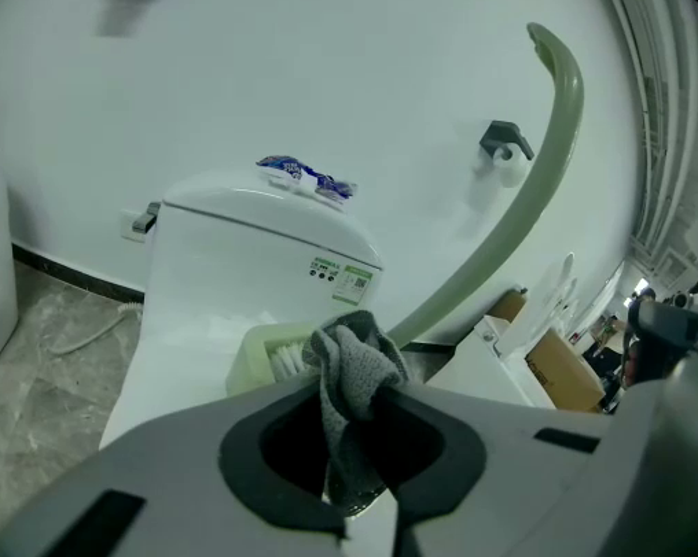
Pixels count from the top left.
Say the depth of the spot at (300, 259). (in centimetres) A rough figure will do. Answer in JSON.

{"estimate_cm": 32}

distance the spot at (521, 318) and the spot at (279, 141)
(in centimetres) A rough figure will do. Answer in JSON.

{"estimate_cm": 105}

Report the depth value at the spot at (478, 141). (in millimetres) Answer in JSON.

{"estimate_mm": 543}

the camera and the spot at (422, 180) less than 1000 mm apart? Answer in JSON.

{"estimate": true}

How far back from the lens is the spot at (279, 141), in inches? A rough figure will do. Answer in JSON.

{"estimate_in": 17}

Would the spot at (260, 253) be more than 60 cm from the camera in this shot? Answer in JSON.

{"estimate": false}

